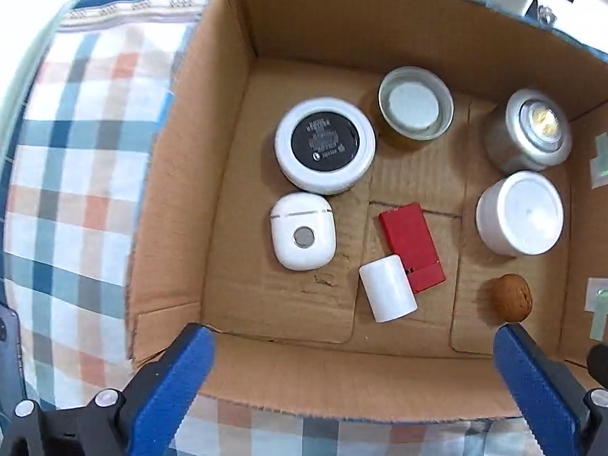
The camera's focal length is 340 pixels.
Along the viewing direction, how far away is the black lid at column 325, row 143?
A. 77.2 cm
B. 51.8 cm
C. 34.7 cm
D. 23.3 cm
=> D.
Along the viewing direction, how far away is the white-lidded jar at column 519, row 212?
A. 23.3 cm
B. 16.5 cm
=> A.
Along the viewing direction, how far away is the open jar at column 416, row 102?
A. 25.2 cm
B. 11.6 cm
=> A.
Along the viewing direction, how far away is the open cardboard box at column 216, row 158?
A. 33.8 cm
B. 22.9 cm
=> B.
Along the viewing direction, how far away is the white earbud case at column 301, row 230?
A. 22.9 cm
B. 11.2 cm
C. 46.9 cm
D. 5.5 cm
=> A.
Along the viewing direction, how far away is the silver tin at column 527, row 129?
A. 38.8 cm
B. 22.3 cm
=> B.
